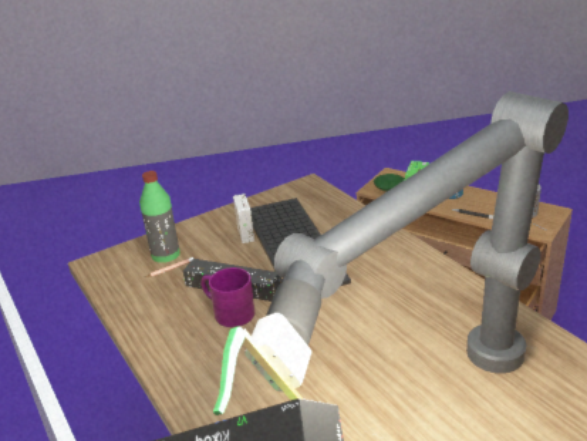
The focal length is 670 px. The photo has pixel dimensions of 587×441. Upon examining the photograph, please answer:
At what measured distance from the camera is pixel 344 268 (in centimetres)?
95.2

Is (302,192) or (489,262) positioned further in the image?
(302,192)

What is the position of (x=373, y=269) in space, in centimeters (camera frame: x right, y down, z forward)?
(16.1, 10.0, 137.2)

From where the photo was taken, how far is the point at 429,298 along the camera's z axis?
50.41 inches

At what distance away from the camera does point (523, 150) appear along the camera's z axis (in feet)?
3.06

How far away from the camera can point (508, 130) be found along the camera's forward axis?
91.7cm

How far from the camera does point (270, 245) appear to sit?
56.88 inches

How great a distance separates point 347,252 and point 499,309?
0.29 metres

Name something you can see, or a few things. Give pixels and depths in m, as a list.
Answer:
- bottle (158, 219): 1.393 m
- box (243, 218): 1.459 m
- mug (230, 303): 1.217 m

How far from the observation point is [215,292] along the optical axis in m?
1.22

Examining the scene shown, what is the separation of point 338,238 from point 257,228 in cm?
60.2

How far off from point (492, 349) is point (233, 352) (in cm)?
53.5

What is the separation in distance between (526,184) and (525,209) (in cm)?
4.1

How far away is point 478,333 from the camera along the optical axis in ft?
3.72

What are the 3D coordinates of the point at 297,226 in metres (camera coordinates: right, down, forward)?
(0.009, 0.015, 1.502)

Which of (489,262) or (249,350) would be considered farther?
(489,262)

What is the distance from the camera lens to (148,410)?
2269 millimetres
